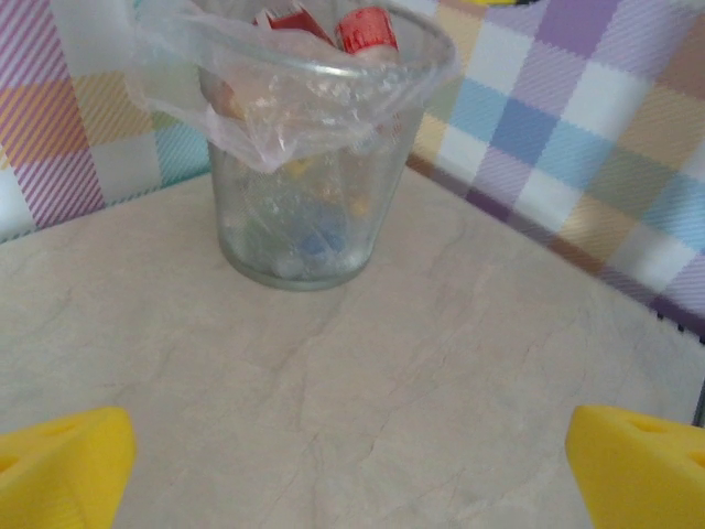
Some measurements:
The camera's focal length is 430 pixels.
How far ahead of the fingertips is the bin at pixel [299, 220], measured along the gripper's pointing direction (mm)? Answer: 366 mm
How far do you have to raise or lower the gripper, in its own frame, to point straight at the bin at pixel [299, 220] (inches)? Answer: Down by 3.4 in
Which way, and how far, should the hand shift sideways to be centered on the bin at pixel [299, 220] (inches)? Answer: Left by 2.0 in
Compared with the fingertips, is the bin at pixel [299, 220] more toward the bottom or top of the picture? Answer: Top
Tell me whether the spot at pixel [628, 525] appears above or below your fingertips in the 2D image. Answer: Below
